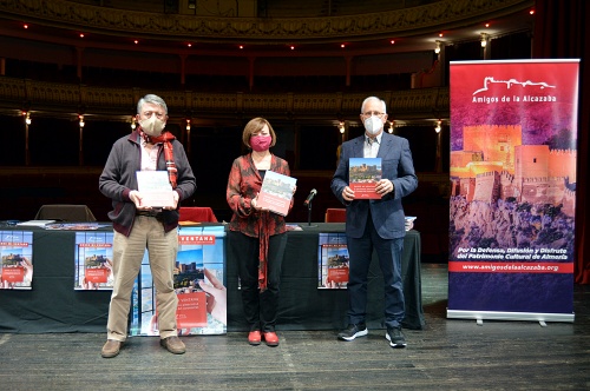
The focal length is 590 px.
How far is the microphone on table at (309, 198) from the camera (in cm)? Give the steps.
Edges: (316, 189), (304, 205)
True size ≈ 14.0 cm
Apparent size = √((316 - 304)² + (205 - 189)²) = 20 px
Distance = focal length × true size / apparent size = 590 × 14.0 / 20 = 413.0 cm
